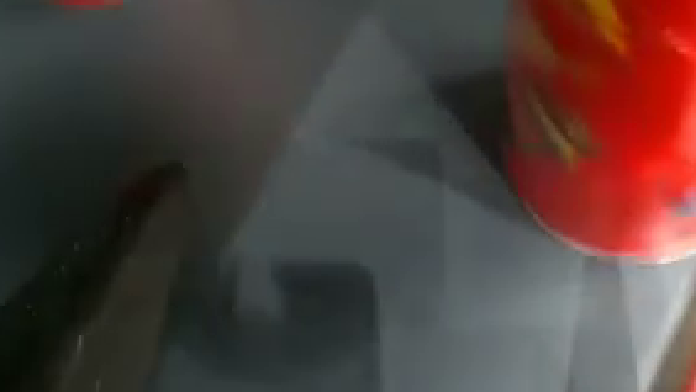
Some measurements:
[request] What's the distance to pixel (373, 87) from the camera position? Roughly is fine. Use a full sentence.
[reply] The camera is separated from pixel (373, 87) by 23 cm.
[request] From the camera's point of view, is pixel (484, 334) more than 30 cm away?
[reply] no
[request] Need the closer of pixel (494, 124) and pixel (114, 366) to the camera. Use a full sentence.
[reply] Comparing how far pixel (494, 124) and pixel (114, 366) are from the camera, the nearer is pixel (114, 366).
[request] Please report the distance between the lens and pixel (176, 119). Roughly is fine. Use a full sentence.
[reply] The range from the camera to pixel (176, 119) is 24 cm.
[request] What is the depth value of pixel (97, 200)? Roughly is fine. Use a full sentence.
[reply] Pixel (97, 200) has a depth from the camera of 24 cm.
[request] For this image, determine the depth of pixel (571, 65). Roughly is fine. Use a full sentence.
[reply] Measured from the camera, pixel (571, 65) is 13 cm away.
